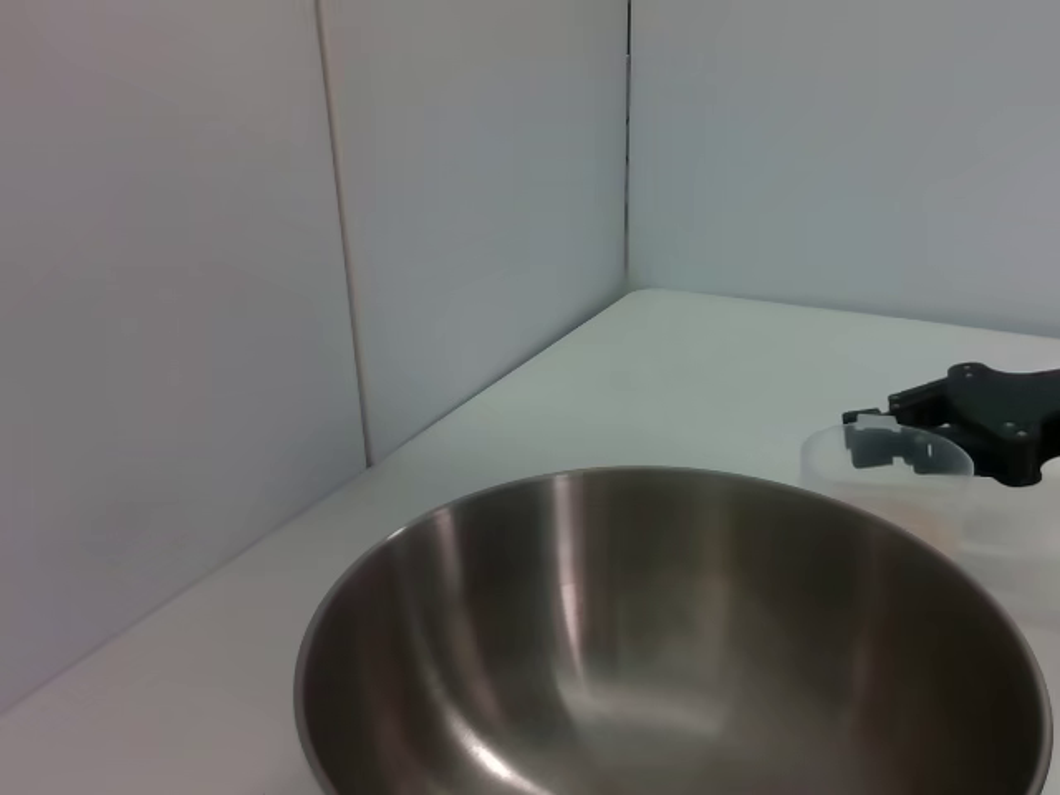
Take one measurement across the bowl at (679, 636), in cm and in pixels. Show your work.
True span ≈ 22.3 cm
Opposite edges: (308, 631), (1017, 631)
Span in pixels = 1017 - 308 = 709 px
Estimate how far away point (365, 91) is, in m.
0.55
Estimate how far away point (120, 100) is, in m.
0.42
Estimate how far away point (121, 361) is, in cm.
44.3
